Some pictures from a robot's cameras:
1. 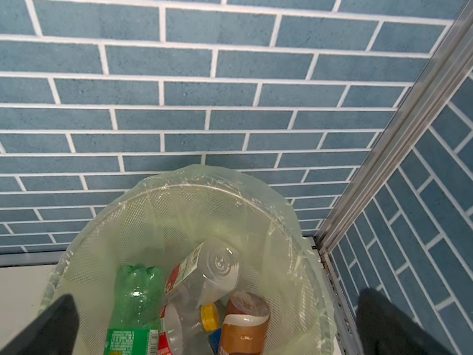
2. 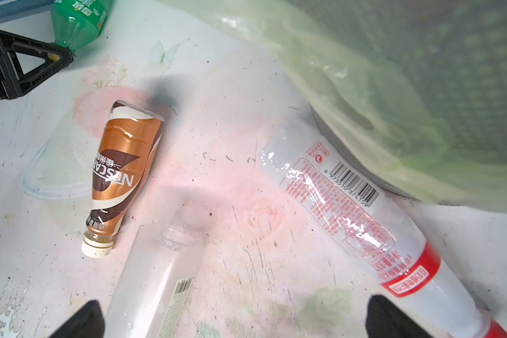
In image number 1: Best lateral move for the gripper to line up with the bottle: left.
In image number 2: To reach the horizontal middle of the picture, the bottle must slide right.
